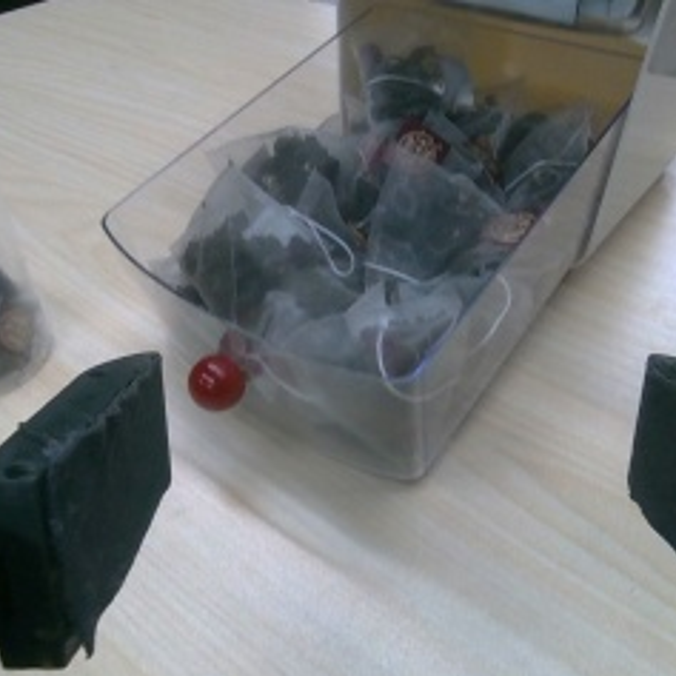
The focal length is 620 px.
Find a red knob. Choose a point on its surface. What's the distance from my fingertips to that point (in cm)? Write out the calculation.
Where the fingertips would meet: pixel (390, 378), depth ≈ 11.2 cm
Red knob: pixel (218, 377), depth ≈ 18.4 cm
Forward = object depth - fingertip depth = 18.4 - 11.2 = 7.2 cm
Right of the fingertips ≈ -4.5 cm
Down from the fingertips ≈ 0.4 cm
Total distance = √(forward² + right² + down²) = √(7.2² + (-4.5)² + 0.4²) = 8.5 cm
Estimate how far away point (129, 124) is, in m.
0.382
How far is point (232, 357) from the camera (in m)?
0.185
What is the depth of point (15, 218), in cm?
31.2
